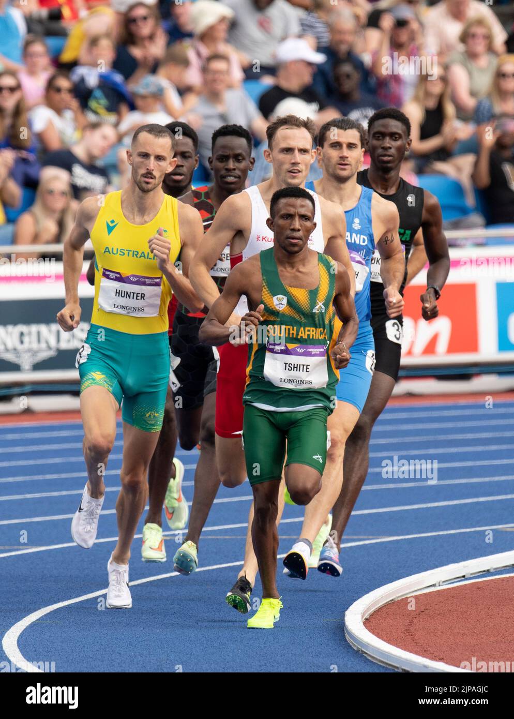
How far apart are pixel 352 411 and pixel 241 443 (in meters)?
0.93

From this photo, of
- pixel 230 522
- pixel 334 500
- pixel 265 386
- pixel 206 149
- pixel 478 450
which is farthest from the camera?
pixel 206 149

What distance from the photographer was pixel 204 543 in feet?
30.7

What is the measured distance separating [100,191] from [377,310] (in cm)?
789

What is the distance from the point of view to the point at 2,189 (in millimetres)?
15742

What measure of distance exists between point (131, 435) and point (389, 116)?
288 cm

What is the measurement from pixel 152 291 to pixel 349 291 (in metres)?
1.15

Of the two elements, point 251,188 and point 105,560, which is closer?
point 251,188

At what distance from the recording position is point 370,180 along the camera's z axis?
9008mm

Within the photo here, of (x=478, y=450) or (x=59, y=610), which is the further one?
(x=478, y=450)

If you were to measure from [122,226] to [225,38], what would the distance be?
39.2 feet

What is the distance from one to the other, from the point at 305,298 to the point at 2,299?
9159 mm

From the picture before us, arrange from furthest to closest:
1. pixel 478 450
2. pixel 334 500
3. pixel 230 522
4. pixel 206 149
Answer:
pixel 206 149 → pixel 478 450 → pixel 230 522 → pixel 334 500

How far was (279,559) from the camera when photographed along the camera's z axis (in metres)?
8.66

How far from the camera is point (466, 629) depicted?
21.5ft

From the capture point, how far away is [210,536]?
960 centimetres

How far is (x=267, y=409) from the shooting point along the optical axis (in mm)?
6762

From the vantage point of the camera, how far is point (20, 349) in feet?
51.1

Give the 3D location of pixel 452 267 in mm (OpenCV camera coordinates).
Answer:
(2441, -1151, 16672)

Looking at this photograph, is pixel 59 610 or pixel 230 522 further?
pixel 230 522

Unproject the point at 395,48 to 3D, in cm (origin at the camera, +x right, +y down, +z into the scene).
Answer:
(202, -453, 1948)

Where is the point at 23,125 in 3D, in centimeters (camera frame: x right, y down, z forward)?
(-278, -279, 1593)

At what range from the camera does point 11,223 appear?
52.1ft
